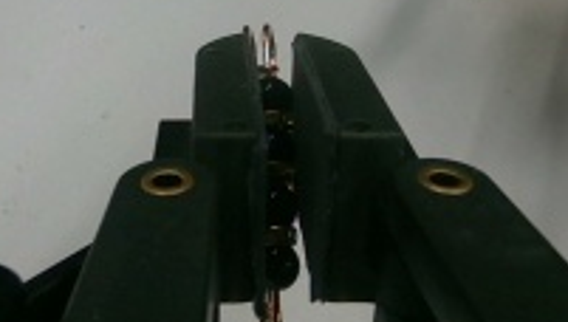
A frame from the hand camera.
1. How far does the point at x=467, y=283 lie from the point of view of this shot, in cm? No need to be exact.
6 centimetres or so.
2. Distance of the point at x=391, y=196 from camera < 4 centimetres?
no
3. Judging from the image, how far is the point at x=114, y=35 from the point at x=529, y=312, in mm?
I'd say 225 millimetres.
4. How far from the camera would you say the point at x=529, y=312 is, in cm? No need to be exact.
Depth: 5 centimetres.
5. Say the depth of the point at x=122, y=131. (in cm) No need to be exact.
It's about 22 centimetres away.
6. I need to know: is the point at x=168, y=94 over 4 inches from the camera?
yes
